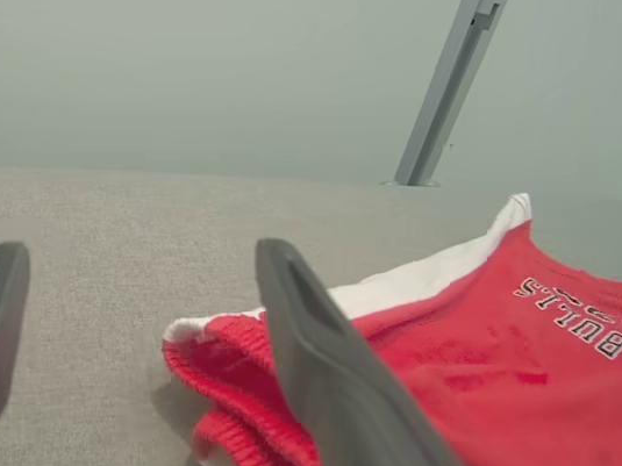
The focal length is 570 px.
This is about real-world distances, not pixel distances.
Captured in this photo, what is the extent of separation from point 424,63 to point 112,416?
70.3 centimetres

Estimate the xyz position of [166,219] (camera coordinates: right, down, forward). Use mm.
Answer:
(-91, -9, 363)

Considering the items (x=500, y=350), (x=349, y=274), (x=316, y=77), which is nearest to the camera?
(x=500, y=350)

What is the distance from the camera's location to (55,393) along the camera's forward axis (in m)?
0.213

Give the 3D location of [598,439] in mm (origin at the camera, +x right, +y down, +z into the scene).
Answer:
(112, 83, 266)

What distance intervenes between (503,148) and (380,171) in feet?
0.654

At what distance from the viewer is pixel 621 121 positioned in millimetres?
1004

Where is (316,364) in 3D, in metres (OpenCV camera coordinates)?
(0.001, 0.018, 0.081)

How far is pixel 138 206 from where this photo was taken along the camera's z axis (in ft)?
1.230

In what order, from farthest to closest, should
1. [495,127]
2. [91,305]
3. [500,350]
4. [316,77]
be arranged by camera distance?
[495,127], [316,77], [500,350], [91,305]

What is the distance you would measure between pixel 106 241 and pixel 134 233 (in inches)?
0.90

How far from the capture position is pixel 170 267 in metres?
0.312

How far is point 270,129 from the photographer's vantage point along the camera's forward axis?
30.32 inches

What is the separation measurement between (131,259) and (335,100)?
53.1 centimetres

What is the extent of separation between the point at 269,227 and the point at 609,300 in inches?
7.91

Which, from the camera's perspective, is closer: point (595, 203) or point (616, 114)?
point (595, 203)

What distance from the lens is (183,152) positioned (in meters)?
0.734

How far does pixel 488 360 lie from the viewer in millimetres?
307

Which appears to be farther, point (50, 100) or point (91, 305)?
point (50, 100)

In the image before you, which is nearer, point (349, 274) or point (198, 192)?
point (349, 274)

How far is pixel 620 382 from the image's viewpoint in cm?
29.6

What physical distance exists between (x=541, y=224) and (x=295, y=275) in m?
0.463

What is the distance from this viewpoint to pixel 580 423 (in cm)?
27.1
